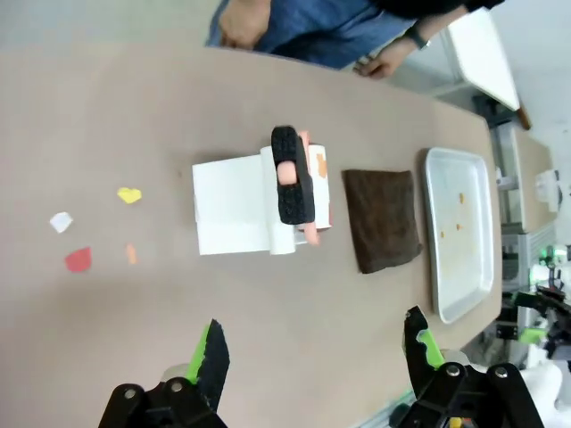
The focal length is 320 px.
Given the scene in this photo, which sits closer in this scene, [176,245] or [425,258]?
[176,245]

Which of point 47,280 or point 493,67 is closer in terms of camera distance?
point 47,280

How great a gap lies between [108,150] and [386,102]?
47.4 centimetres

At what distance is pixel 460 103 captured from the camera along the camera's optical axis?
8.522ft

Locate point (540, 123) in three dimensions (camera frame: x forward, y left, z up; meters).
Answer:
(2.612, -2.741, 1.027)

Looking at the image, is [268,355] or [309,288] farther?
[309,288]

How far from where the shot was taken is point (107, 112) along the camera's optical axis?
0.306 m

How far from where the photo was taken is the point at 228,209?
343mm

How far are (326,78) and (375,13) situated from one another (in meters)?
0.157

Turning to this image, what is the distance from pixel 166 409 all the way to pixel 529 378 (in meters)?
0.950

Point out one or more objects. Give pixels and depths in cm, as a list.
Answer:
- table (134, 107): 32.3 cm
- scraps (78, 259): 28.4 cm

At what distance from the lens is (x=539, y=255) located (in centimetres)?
166.3

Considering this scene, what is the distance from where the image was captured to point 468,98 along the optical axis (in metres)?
2.712

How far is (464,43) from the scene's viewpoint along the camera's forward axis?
0.844 meters

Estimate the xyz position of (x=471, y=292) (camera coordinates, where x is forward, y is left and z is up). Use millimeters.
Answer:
(692, -456, -180)

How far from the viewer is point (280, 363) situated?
0.405 m

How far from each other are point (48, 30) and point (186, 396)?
1355mm

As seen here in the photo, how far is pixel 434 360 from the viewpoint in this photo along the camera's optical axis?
93 millimetres
